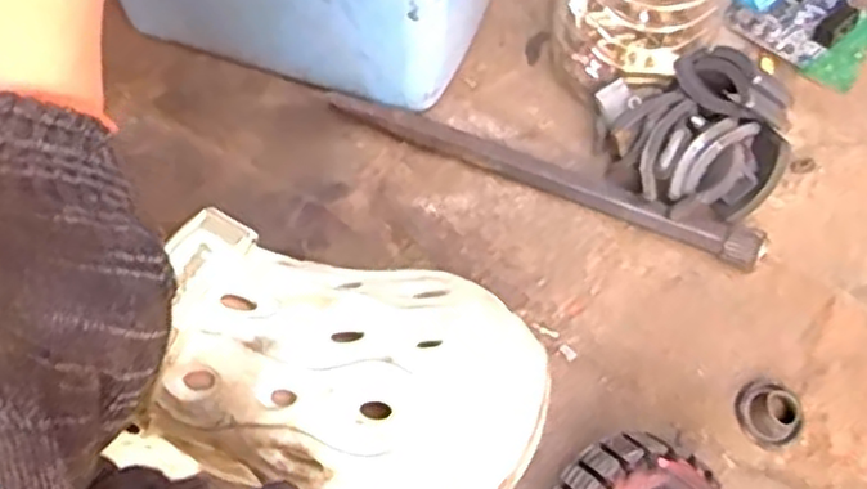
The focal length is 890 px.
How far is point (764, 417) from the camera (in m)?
0.46
